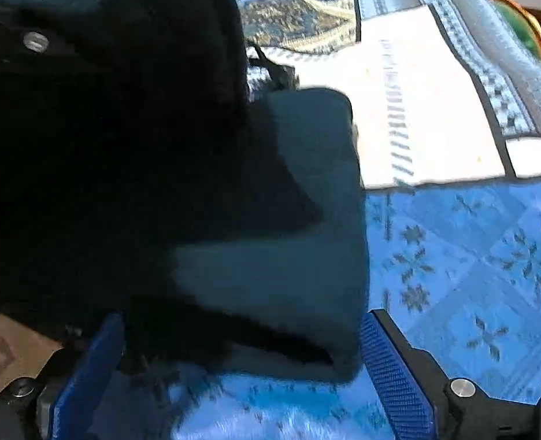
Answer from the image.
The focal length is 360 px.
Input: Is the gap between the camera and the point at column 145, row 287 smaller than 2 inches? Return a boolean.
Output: false
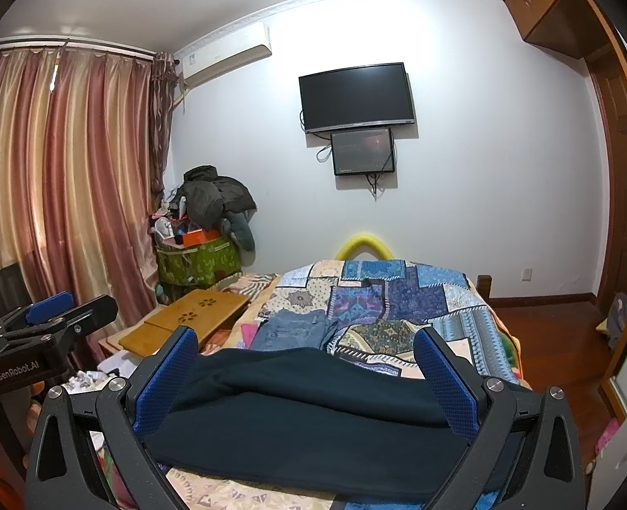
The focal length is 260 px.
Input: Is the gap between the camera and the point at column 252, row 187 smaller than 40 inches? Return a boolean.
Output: false
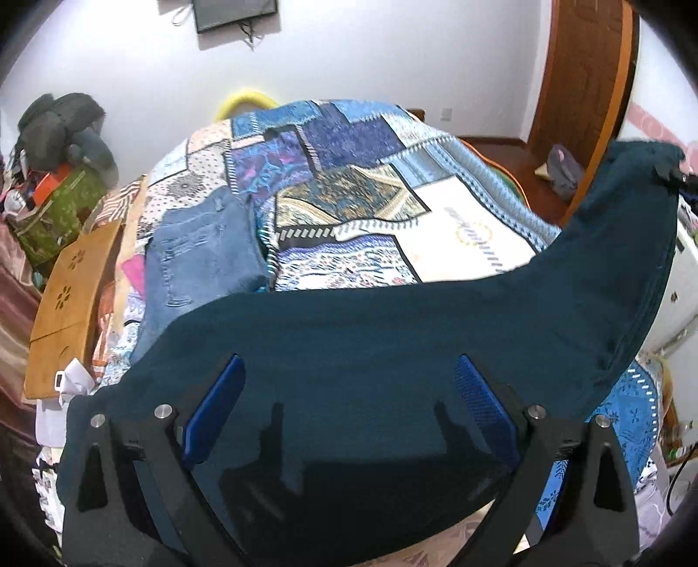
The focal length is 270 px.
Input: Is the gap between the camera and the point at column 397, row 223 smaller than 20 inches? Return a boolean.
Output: true
